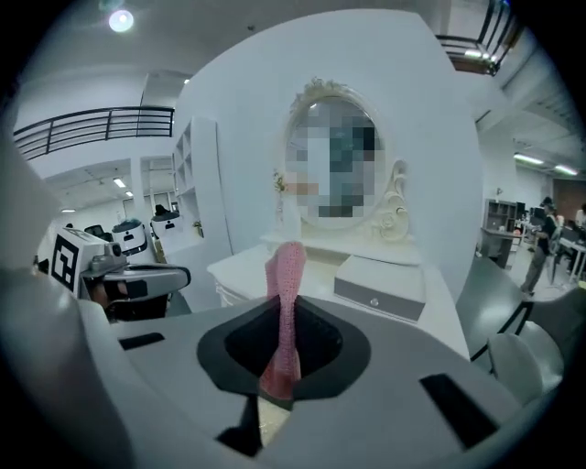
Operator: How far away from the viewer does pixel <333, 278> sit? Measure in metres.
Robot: 0.460 metres
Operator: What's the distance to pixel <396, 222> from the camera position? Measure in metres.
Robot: 0.446 metres
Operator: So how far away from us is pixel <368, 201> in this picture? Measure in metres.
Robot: 0.502 metres
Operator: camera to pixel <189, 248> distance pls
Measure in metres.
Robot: 1.027 metres
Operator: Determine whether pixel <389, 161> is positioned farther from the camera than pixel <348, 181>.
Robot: no
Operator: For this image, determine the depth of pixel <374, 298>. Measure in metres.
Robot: 0.293 metres
